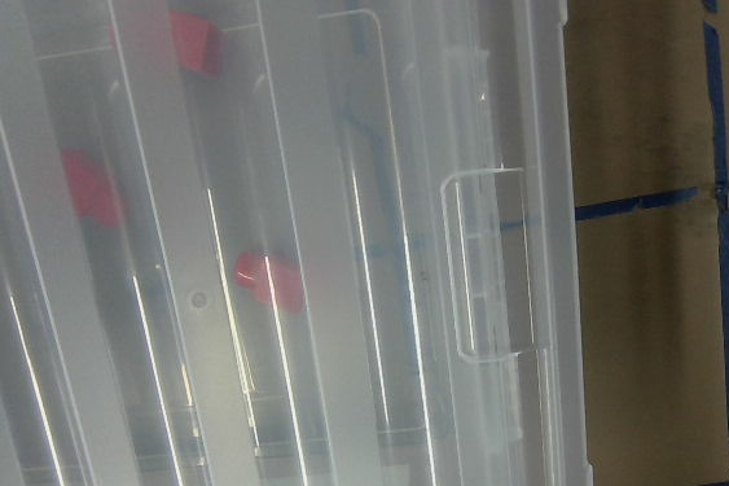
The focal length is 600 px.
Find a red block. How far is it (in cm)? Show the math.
Location: (197, 39)
Edge pixels: (175, 44), (220, 44)
Span in the image = 220 − 175 = 45 px
Physical span ≈ 2.1 cm
Depth = focal length × physical span / span in the image = 600 × 2.1 / 45 = 28.0 cm
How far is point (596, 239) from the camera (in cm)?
43.9
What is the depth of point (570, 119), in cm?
42.0
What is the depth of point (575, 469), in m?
0.301
